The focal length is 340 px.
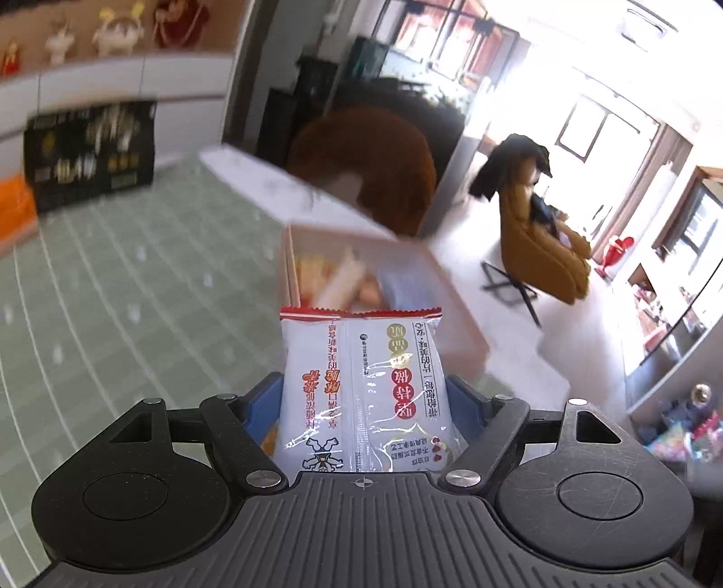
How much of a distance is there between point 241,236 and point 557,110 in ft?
14.946

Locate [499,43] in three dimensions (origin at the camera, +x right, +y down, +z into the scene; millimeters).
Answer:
(1510, -2806, 2682)

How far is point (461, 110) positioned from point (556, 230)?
0.939 meters

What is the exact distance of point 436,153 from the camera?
1894 millimetres

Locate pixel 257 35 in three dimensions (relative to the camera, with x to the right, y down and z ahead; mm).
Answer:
(-927, -2346, 2228)

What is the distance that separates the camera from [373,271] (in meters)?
0.438

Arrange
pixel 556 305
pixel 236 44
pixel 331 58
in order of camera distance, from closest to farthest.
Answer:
1. pixel 236 44
2. pixel 331 58
3. pixel 556 305

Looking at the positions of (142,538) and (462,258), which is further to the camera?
(462,258)

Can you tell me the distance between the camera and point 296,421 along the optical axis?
121 mm

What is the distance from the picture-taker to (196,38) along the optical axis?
1063 mm

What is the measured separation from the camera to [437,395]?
13.0cm

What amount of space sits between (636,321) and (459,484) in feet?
11.035

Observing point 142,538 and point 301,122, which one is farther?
point 301,122

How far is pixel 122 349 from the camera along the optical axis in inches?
10.33

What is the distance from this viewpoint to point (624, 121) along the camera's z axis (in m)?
2.802

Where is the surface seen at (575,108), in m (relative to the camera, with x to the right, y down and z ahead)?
(2.729, -2.441, 3.163)

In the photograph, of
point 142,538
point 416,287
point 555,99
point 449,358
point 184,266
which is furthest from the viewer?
point 555,99

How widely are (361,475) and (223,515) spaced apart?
2.9 cm

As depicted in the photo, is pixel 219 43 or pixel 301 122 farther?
pixel 301 122

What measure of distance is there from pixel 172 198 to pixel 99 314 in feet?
0.881

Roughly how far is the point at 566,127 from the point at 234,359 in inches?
185.56

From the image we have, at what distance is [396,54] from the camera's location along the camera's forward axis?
1.939 metres

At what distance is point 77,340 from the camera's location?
0.804 ft
